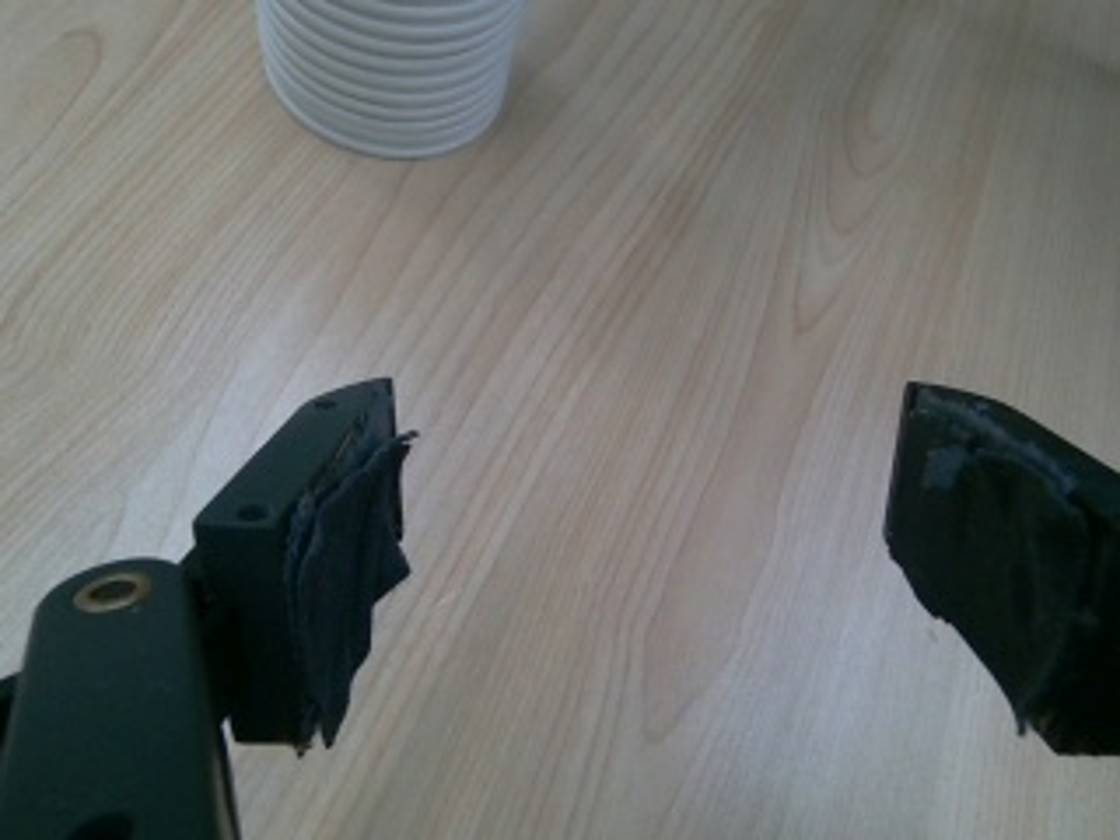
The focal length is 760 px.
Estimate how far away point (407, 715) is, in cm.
16.4
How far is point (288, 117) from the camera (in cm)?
21.9
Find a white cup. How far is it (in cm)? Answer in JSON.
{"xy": [386, 68], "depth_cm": 19.3}
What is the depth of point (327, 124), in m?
0.215
